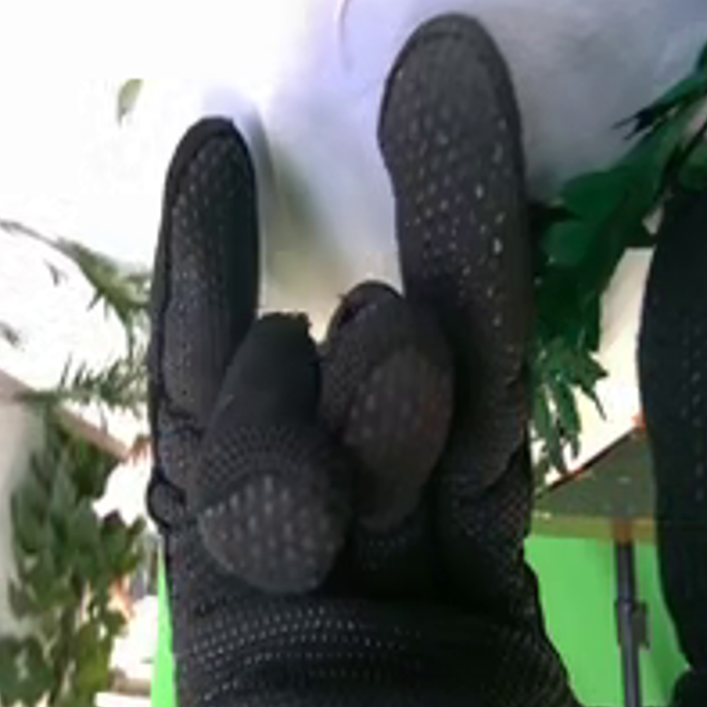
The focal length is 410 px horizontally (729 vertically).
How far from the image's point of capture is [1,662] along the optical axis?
7.439 feet

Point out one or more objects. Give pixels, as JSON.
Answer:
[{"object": "leafy stem", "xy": [597, 235]}]

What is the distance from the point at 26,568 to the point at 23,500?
229mm

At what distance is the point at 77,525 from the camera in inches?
92.69

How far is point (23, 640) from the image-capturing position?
2.32 m

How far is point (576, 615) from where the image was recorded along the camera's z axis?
120.8 cm

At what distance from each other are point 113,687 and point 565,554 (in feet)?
8.68

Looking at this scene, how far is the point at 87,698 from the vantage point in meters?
2.39

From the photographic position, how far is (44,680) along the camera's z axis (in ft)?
7.51

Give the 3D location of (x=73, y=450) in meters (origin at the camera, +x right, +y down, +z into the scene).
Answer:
(-1.662, 0.324, 2.455)

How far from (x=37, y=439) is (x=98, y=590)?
25.87 inches

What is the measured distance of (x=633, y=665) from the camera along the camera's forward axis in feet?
1.52

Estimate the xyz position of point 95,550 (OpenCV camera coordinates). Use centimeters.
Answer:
(-152.9, 65.8, 243.7)

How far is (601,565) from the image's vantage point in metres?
1.24
